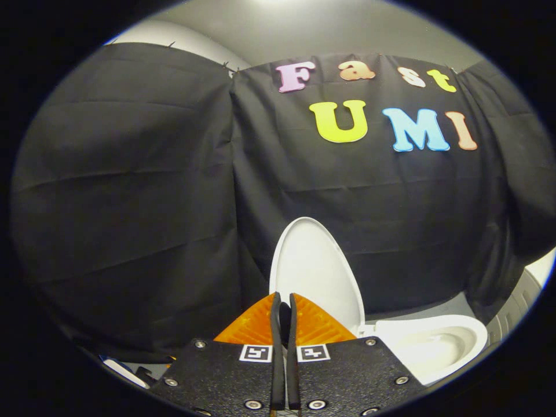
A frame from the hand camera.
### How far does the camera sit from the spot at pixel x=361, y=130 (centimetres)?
78.4 cm

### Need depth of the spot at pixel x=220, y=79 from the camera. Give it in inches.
33.0 in

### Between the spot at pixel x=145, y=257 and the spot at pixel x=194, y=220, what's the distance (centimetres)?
27.2 cm

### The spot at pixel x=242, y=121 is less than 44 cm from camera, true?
nope

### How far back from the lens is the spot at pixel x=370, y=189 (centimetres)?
80.8 cm

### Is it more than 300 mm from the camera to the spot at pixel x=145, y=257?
yep

